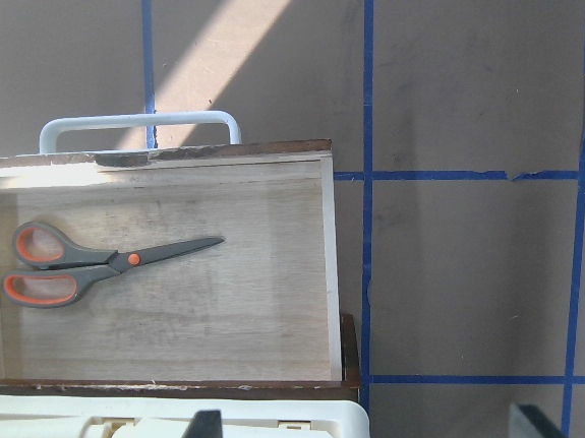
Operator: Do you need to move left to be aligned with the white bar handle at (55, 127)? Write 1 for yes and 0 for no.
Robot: 1
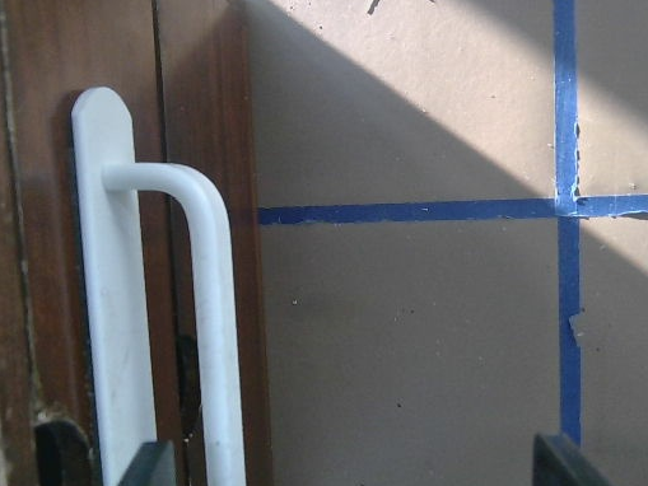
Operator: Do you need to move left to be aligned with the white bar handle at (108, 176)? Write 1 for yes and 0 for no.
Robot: 1
